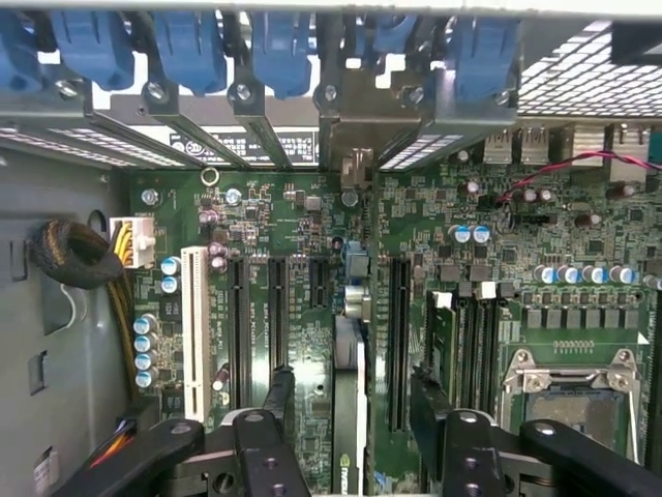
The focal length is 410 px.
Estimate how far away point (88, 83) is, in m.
0.093
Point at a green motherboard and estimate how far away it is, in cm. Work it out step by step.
Location: (520, 342)
Endpoints: (158, 334), (655, 322)
Apparent size = sqrt((655 - 158)^2 + (334 - 322)^2) = 497 px
Actual size: about 26.1 cm
Distance = focal length * actual size / apparent size = 410 * 26.1 / 497 = 21.5 cm
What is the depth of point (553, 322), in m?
0.207
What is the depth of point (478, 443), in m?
0.090
